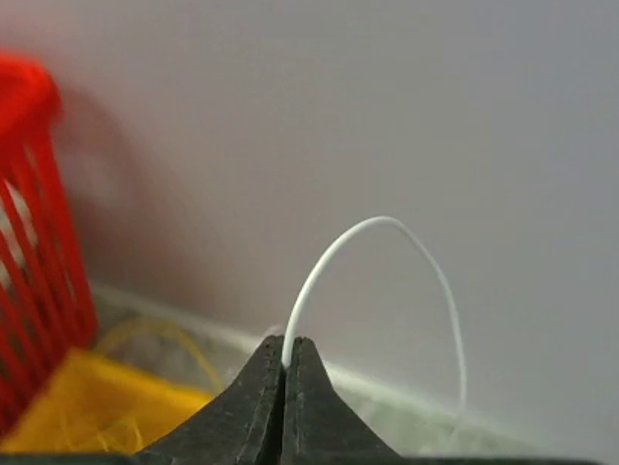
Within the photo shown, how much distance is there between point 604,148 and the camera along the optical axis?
0.238m

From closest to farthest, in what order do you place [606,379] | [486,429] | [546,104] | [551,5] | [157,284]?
[551,5], [546,104], [606,379], [486,429], [157,284]

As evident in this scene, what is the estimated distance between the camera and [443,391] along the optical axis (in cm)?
42.7

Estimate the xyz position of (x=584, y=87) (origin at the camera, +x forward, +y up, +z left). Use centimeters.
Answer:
(22.4, 5.3, -10.2)

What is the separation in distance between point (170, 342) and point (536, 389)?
0.290 m

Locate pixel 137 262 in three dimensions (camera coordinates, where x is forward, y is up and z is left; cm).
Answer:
(48.2, -2.4, 14.0)

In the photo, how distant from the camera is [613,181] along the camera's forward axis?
246 millimetres

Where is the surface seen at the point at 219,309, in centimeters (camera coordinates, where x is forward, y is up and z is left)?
(48.2, -6.3, 7.3)

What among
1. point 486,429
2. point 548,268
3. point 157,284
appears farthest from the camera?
point 157,284

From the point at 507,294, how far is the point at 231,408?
257 mm

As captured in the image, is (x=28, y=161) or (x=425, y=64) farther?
(x=28, y=161)

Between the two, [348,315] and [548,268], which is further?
[348,315]

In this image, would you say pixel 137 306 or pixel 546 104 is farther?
pixel 137 306

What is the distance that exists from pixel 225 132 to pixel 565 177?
173mm

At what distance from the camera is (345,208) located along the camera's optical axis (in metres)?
0.329

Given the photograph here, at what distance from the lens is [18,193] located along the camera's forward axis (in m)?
0.351

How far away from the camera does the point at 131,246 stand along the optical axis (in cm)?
46.5

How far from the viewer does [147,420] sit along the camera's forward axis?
391 millimetres

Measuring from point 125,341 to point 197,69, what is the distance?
28.1cm

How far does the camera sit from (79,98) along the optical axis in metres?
0.358

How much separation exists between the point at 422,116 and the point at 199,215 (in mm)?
183

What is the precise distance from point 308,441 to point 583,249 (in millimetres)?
235

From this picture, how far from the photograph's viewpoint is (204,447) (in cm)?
7.8
